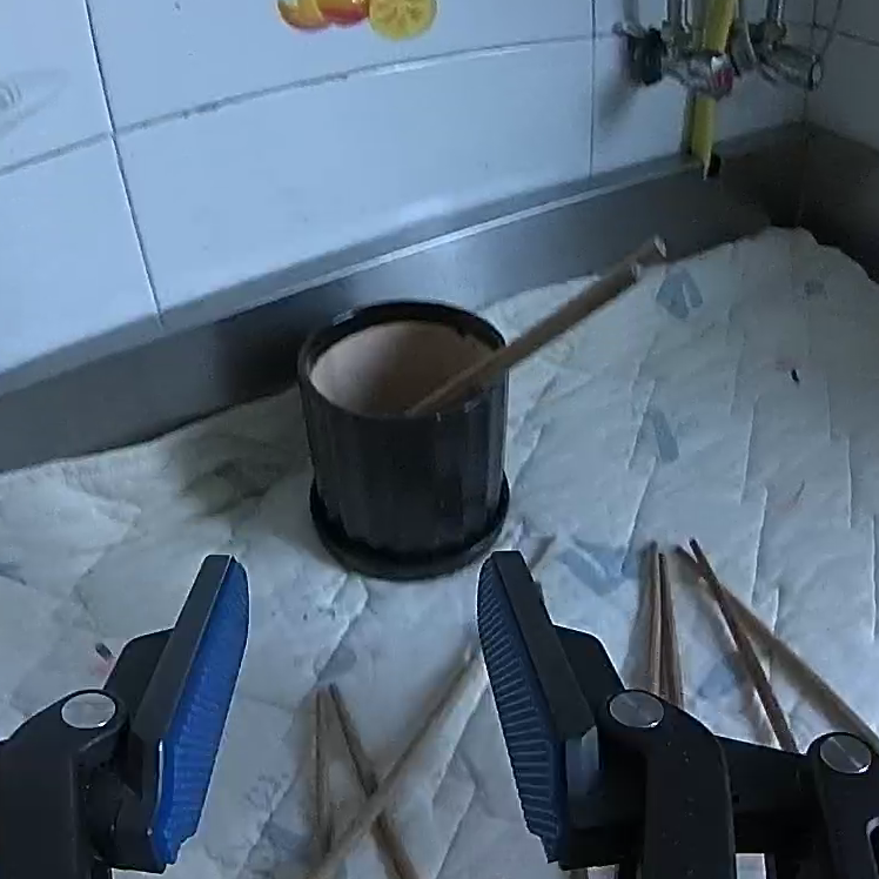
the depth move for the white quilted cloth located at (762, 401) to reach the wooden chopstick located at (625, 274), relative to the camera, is closer
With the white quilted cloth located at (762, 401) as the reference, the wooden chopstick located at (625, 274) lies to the left in the picture.
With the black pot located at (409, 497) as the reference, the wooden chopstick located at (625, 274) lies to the right in the picture.
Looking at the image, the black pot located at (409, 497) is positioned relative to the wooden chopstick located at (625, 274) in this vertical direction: down.
